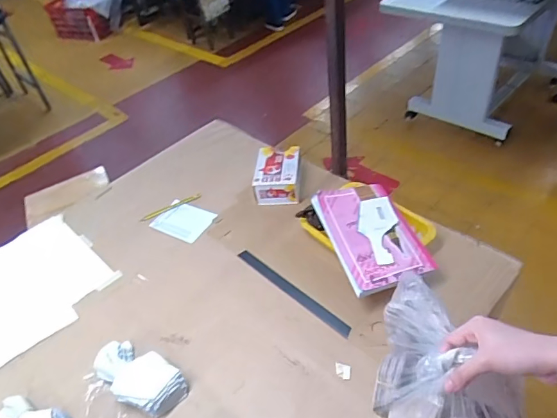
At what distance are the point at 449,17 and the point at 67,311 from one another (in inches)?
82.81

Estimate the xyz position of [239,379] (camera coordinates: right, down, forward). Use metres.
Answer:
(-0.068, 0.299, 0.764)

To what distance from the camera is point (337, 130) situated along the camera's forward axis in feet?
3.485

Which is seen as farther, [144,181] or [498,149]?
[498,149]

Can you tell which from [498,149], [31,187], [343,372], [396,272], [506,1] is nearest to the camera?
[343,372]

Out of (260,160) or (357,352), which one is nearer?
(357,352)

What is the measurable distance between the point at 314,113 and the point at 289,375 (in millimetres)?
2241

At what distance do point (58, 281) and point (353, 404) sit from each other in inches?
27.02

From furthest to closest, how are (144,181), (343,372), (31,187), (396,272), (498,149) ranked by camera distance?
(31,187)
(498,149)
(144,181)
(396,272)
(343,372)

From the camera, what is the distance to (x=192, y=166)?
1216mm

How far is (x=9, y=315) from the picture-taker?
0.918 metres

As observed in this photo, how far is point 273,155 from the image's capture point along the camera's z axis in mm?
1124

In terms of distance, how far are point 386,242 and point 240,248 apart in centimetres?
32.4

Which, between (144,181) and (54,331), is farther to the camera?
(144,181)

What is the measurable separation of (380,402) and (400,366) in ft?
0.183

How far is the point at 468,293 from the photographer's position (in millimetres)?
853

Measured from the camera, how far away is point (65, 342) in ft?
2.827

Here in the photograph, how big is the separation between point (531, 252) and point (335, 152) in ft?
4.037

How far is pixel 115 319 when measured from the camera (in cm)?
89.4

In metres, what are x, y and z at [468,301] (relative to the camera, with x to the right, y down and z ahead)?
(0.369, 0.179, 0.848)

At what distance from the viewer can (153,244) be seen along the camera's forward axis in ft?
3.428

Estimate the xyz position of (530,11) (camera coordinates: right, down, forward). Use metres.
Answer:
(1.058, -0.829, 1.878)

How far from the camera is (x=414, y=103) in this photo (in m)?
2.555
